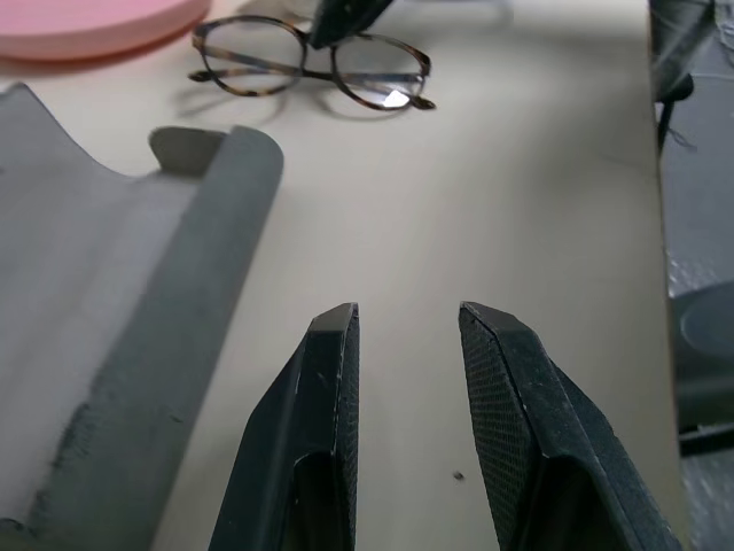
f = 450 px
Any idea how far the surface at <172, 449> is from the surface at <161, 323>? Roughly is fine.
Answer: The distance is about 34 millimeters.
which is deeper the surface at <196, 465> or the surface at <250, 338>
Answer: The surface at <250, 338> is further away.
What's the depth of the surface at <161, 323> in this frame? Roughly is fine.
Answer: Close to 125 millimeters.
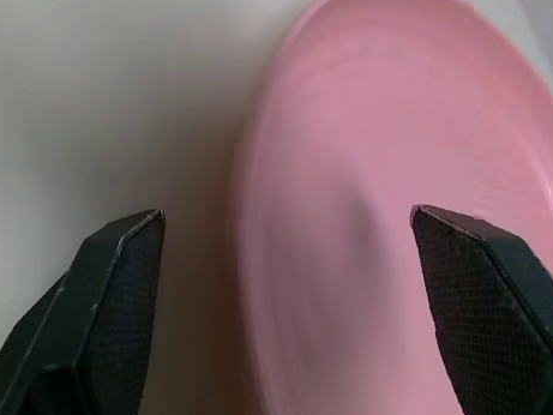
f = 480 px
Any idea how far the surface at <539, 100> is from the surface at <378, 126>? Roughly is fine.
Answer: The distance is about 99 millimeters.
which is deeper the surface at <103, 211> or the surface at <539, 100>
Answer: The surface at <539, 100> is further away.
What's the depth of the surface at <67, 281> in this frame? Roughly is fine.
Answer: Close to 68 millimeters.
